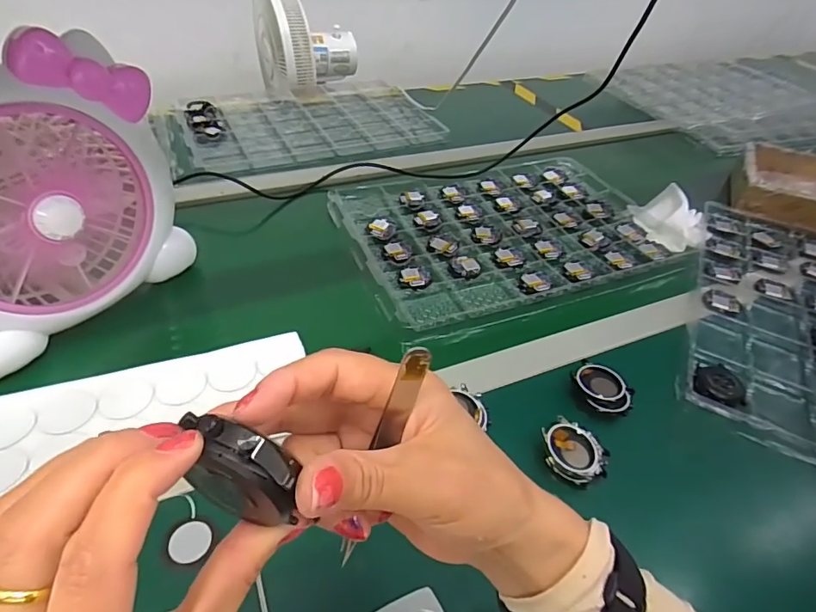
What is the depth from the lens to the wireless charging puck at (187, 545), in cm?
35.7
